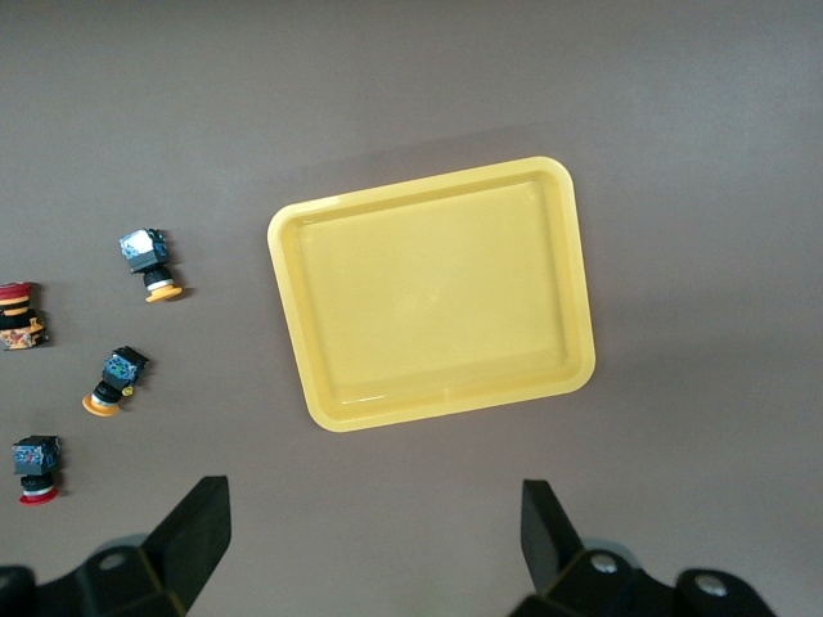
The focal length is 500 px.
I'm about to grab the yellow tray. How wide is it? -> approximately 33 cm
